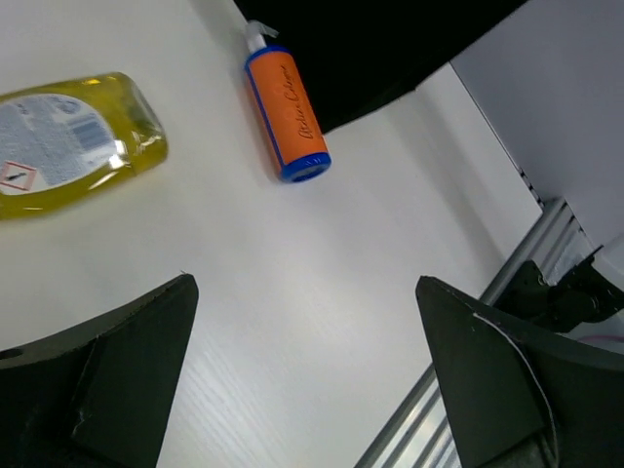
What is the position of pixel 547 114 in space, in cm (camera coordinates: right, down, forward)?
(41.4, -21.8, 66.6)

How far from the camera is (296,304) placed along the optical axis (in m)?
0.38

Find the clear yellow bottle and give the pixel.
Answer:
[68,146]

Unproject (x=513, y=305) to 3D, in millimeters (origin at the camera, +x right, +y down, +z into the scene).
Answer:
(275, 94, 519)

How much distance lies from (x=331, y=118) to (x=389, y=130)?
0.11 m

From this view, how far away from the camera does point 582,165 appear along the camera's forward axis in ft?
2.21

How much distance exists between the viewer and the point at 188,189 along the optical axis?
1.174 ft

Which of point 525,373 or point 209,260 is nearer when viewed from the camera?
point 525,373

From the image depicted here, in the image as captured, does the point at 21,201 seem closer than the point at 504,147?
Yes

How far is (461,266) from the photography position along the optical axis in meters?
0.52

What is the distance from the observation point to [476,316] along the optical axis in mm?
100

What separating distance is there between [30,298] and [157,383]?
23.0cm

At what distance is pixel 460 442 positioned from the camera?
109 millimetres

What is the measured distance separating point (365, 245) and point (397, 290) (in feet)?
0.22

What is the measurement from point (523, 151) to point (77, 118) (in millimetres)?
735

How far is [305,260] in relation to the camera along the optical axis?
0.40m

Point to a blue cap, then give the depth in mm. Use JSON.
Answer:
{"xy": [307, 168], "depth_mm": 381}

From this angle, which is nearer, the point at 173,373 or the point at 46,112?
the point at 173,373

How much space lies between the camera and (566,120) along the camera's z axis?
0.65m
